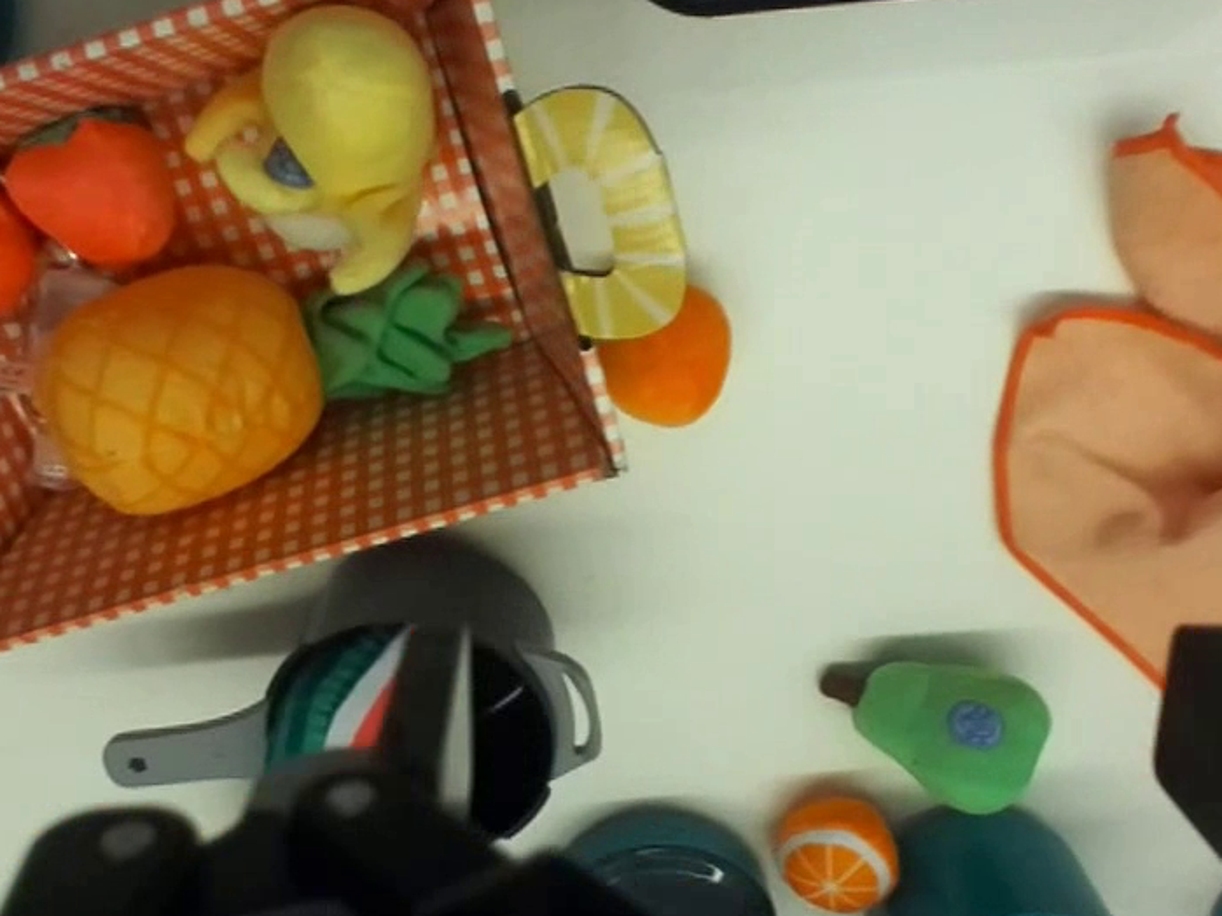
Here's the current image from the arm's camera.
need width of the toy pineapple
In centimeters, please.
That'd be about 9.3 cm.
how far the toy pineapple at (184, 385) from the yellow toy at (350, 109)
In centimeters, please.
Just about 11.5 cm.
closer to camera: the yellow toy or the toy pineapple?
The nearer one is the yellow toy.
